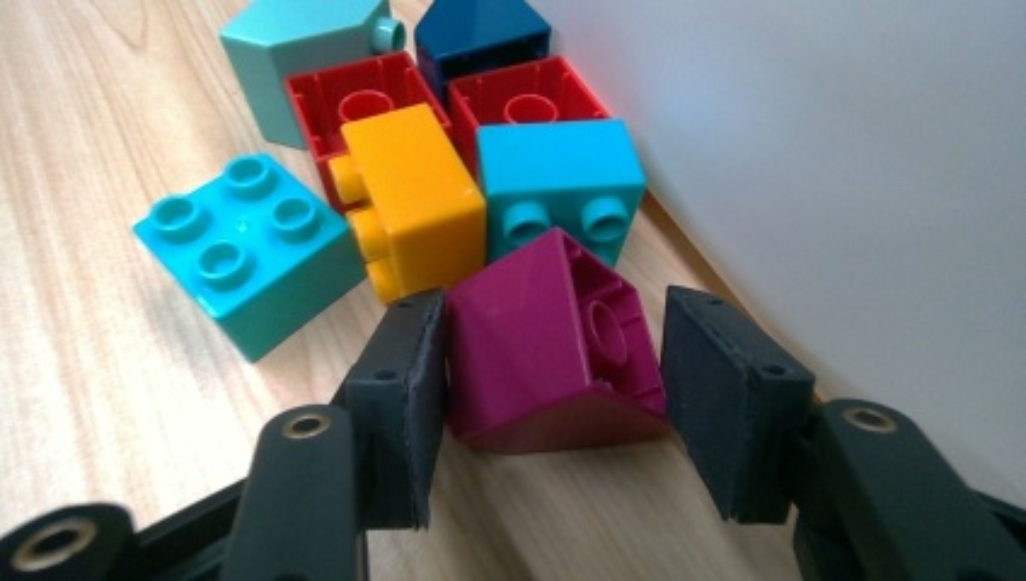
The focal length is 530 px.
Compared with the teal brick at pixel (248,250), is the light blue brick at pixel (557,182) further right or left in the photo? -> right
From what you can see, is the orange brick at pixel (417,204) narrow enough to fit between fingers opened to 1 centimetre? -> no
Horizontally in the photo, is the path from the orange brick at pixel (417,204) to the teal brick at pixel (248,250) to the right or to the left? -> left
